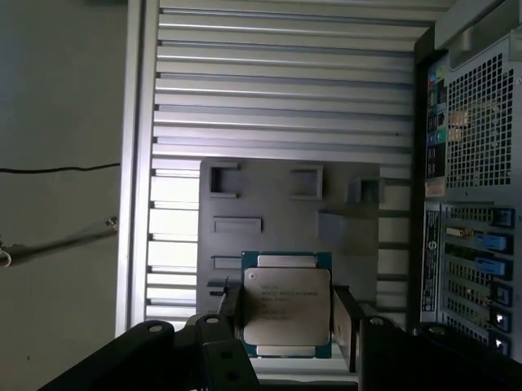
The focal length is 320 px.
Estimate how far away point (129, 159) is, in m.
0.390
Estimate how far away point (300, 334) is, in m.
0.157
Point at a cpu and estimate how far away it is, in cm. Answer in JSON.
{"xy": [287, 305], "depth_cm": 15.7}
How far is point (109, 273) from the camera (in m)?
1.208
